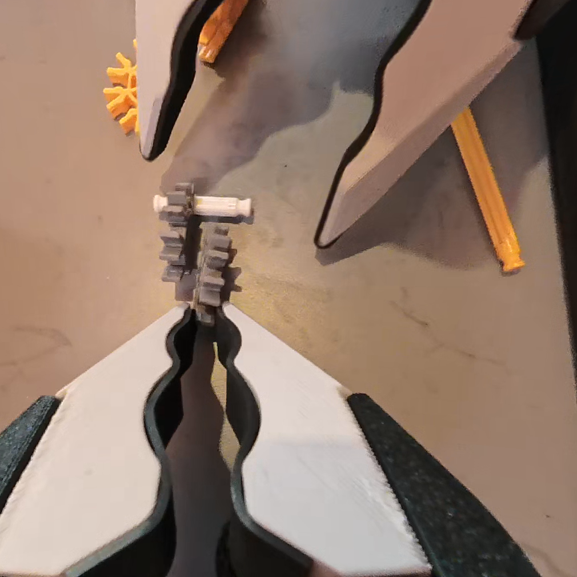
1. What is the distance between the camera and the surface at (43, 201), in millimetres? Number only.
163
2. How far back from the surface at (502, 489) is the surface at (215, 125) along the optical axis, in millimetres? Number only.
29
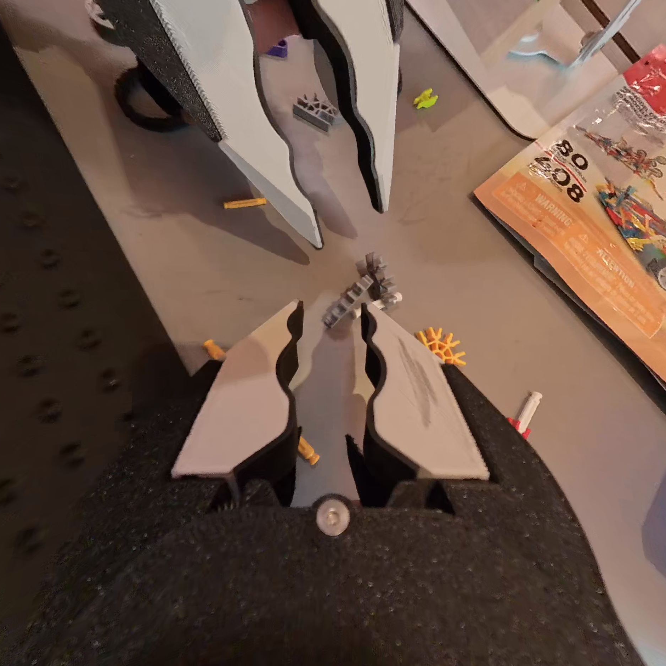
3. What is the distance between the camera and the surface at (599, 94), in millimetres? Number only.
266
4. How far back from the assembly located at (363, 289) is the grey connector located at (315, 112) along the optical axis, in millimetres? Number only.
42
